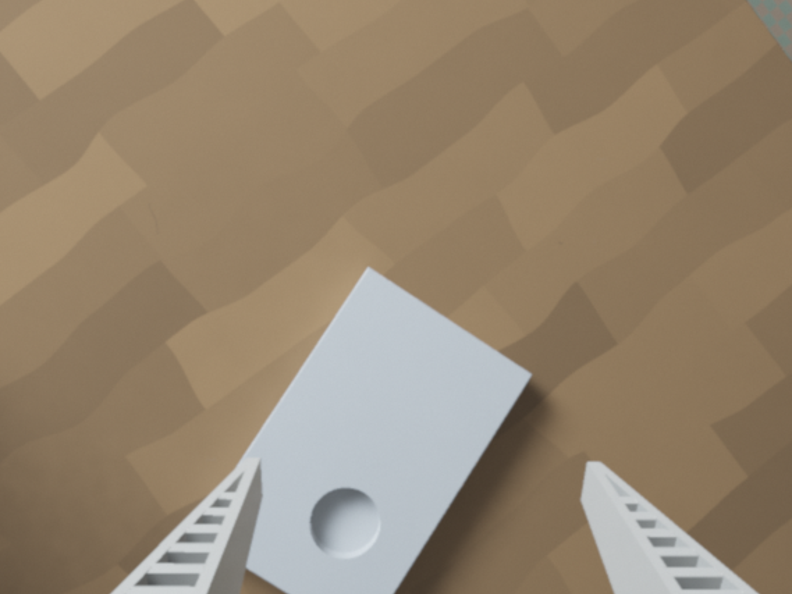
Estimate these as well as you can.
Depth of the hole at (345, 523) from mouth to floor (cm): 0.7
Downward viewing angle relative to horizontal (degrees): 85
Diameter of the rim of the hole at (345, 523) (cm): 2.7
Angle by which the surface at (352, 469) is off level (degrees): 0
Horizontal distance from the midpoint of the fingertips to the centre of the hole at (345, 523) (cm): 4.2
